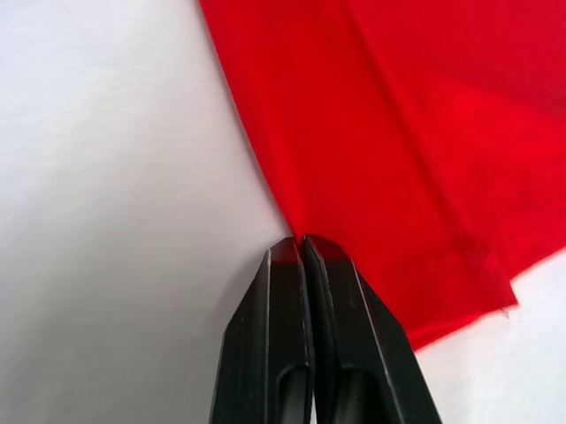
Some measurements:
est. distance pixel (x=317, y=212) to pixel (x=197, y=171) (centimetres)	3.7
pixel (x=197, y=171) range from camera (centimetres)	10.1
measured depth of pixel (x=73, y=265) (centimetres)	8.9
depth reading for pixel (x=187, y=337) (centimetres)	8.9
depth reading for pixel (x=517, y=376) (centimetres)	9.7
